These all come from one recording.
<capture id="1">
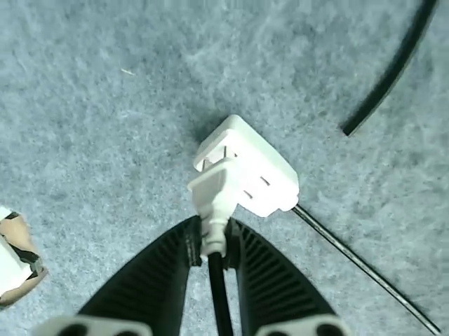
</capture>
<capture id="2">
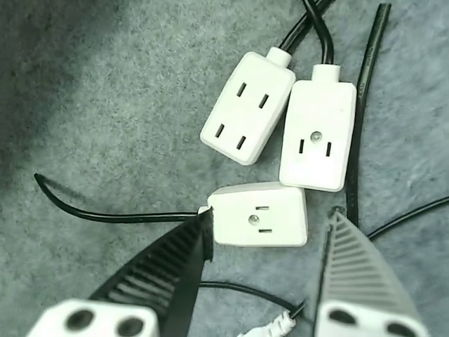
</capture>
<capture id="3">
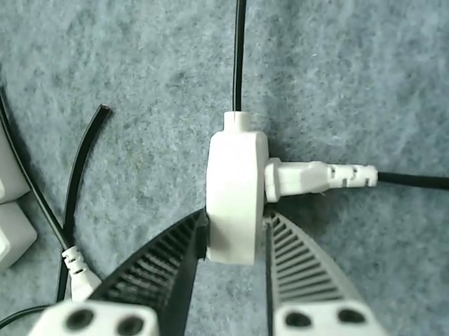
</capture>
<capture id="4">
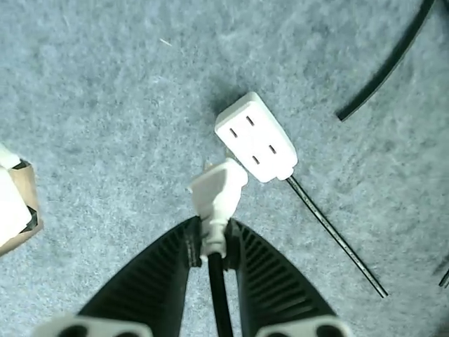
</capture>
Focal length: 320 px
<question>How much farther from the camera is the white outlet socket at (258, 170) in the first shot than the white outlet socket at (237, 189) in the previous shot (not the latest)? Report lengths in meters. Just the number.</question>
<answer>0.037</answer>
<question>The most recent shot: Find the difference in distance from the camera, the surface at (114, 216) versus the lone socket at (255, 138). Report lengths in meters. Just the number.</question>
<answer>0.052</answer>
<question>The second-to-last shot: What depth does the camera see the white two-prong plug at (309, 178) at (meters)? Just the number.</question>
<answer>0.109</answer>
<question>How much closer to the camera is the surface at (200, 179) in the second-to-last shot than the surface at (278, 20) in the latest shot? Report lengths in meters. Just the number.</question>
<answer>0.025</answer>
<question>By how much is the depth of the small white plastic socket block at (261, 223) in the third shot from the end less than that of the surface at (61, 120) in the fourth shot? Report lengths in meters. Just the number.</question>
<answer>0.045</answer>
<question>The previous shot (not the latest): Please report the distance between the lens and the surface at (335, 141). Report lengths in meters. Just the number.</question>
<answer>0.120</answer>
